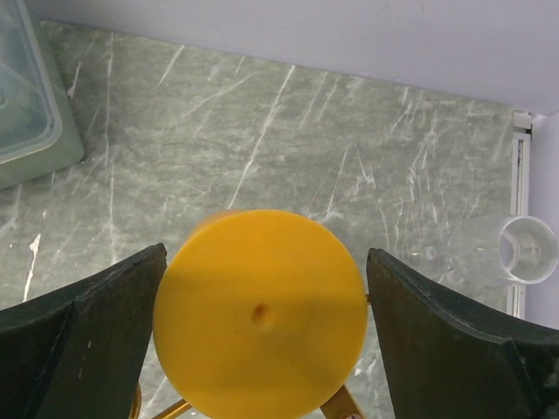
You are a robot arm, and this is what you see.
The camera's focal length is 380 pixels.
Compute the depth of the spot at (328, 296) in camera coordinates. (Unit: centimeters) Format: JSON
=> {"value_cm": 13.2}
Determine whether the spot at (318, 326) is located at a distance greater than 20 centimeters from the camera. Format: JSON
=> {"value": false}
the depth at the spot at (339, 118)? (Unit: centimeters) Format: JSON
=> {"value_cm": 51.1}
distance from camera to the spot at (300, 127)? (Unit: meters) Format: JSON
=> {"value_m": 0.503}
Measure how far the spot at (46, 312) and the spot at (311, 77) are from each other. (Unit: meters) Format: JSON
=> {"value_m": 0.489}
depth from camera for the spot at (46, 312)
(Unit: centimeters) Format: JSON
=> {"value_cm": 8.0}
